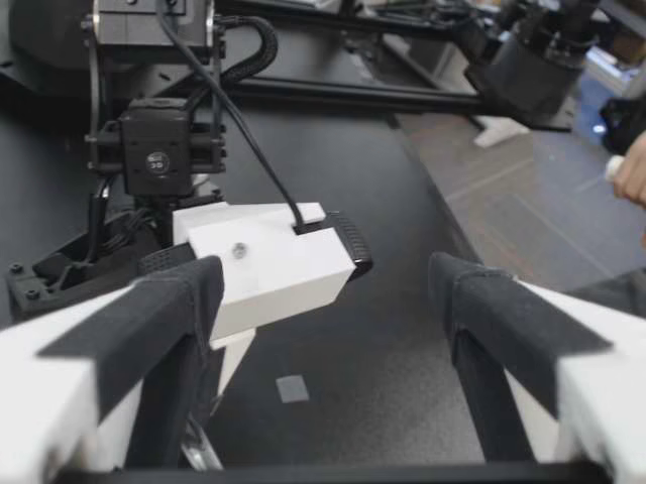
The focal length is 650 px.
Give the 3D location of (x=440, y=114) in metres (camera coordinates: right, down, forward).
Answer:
(0.109, -0.139, 0.722)

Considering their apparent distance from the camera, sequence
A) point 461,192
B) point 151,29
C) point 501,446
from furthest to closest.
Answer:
point 461,192 → point 151,29 → point 501,446

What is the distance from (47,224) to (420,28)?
0.521m

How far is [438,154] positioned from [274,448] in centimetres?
38.4

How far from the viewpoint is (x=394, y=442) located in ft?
1.346

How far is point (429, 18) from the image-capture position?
0.804 metres

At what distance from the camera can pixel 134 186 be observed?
287 mm

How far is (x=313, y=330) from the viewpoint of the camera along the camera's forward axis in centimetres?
44.8

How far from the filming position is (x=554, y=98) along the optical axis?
2.345ft

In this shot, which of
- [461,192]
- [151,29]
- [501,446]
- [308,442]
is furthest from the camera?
[461,192]

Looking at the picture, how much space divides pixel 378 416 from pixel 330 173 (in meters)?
0.231

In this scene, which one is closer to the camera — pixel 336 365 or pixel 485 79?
pixel 336 365

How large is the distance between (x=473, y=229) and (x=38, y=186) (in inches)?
14.66

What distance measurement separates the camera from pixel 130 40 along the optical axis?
275 millimetres

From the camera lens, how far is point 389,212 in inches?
21.88

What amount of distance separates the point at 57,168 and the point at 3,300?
0.122 m

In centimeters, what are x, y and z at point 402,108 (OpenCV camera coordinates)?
(6.2, -13.6, 67.4)

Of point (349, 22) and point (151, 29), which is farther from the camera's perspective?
point (349, 22)

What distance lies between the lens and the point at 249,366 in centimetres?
41.5

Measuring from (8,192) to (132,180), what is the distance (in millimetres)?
214

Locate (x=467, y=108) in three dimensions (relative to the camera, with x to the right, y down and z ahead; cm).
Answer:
(13.7, -14.3, 70.6)

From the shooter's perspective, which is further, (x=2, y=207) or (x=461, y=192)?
(x=461, y=192)

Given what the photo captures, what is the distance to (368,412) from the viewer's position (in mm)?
419
